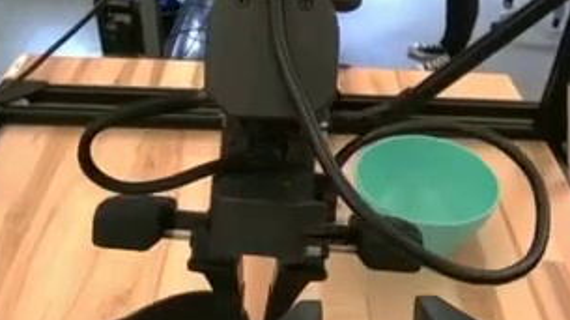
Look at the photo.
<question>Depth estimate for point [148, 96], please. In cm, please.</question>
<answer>86.2 cm</answer>
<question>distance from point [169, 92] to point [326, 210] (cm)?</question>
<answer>60.1 cm</answer>
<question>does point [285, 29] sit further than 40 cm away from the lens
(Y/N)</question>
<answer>N</answer>
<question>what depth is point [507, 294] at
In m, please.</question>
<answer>0.598 m</answer>
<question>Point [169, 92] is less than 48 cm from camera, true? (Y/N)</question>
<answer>N</answer>
